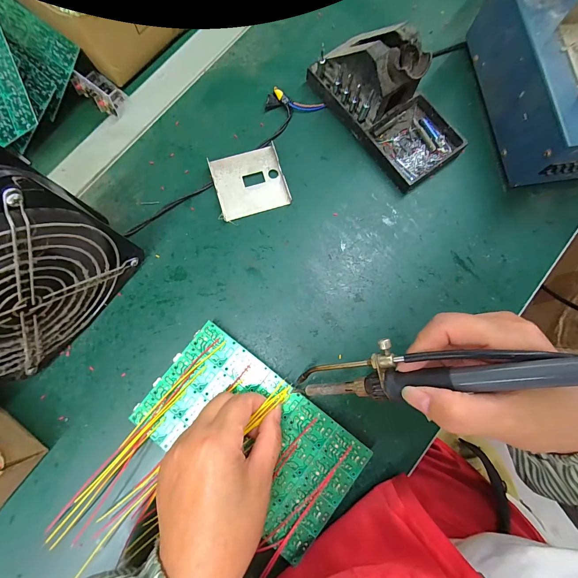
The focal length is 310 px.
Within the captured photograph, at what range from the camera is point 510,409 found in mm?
164

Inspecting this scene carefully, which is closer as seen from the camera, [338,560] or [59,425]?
[338,560]

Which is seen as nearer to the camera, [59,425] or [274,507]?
[274,507]

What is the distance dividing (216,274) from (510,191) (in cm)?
30.7

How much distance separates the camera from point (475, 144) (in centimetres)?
32.5

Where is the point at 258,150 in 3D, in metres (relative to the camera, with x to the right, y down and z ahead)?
(-0.031, -0.140, 0.311)

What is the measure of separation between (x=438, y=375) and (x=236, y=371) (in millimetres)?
157

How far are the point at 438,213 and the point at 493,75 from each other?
0.15 metres

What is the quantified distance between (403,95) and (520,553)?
0.37 m

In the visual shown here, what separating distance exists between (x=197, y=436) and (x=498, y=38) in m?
0.44

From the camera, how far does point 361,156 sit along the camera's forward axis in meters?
0.32

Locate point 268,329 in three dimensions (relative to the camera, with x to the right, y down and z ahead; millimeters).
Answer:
(-19, 37, 283)

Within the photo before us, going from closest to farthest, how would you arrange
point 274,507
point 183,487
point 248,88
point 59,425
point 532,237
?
point 183,487
point 274,507
point 59,425
point 532,237
point 248,88

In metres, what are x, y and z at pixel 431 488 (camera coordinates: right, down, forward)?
(0.140, 0.195, 0.300)

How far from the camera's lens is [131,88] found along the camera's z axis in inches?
13.45

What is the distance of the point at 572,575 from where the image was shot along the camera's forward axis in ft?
0.56

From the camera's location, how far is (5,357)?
227 millimetres

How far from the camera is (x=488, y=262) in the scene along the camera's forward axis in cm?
29.5

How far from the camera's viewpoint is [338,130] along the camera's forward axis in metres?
0.32

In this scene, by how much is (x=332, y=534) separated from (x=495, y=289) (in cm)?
25.6

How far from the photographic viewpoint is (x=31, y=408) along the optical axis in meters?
0.27

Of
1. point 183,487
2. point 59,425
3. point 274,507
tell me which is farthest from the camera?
point 59,425

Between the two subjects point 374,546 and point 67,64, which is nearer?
point 374,546
